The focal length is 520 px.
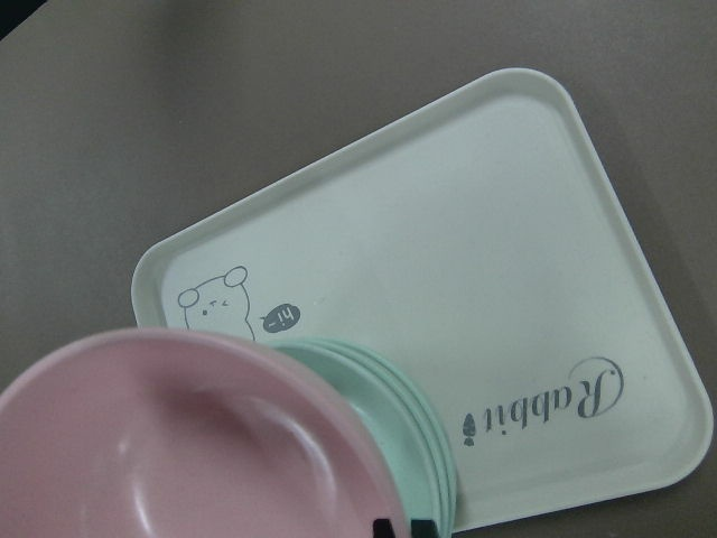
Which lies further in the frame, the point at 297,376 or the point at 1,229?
the point at 1,229

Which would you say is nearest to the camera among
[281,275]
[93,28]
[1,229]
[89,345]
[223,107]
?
[89,345]

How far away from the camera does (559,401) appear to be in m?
0.265

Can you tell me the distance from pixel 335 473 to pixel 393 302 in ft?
0.393

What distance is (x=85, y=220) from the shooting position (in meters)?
0.404

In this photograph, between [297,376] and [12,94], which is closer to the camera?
[297,376]

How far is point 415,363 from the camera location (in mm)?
295

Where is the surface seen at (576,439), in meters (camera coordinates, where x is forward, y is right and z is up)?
(0.260, 0.109, -0.087)

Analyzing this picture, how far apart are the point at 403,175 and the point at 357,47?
3.52 inches

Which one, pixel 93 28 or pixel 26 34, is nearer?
pixel 93 28

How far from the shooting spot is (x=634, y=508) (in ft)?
0.819

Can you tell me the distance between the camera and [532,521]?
26.7cm

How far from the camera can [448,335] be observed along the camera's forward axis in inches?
11.37

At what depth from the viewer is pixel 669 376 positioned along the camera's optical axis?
24.7cm

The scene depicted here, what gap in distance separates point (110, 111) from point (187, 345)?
283mm

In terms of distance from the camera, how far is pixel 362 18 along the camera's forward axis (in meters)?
0.324

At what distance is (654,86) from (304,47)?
8.17 inches

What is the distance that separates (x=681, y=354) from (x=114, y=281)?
366mm

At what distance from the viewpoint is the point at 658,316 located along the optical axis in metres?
0.249

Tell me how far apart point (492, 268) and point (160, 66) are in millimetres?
285

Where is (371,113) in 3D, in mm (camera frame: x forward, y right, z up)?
(317, 7, 94)

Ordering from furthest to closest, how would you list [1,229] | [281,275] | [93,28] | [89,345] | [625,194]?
[1,229], [93,28], [281,275], [625,194], [89,345]

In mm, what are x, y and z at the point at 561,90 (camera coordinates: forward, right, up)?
(268, 105, 92)
